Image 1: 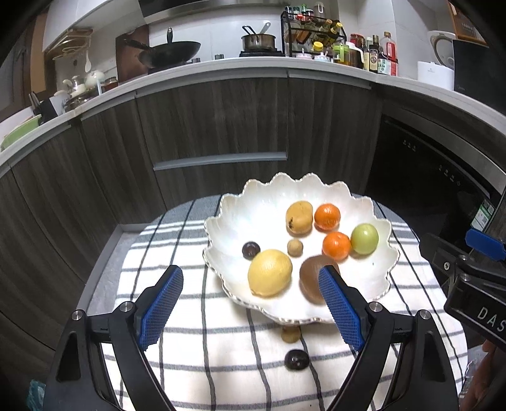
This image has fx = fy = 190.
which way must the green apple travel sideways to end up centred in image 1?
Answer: left
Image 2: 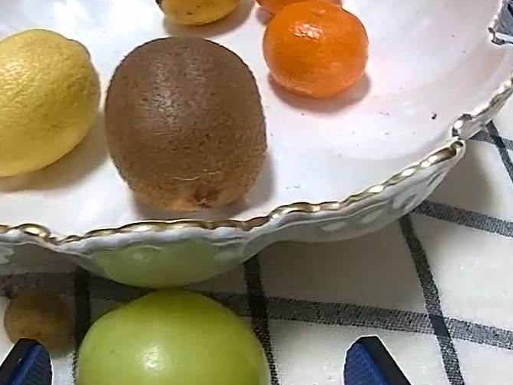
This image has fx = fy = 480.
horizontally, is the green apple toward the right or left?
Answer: left
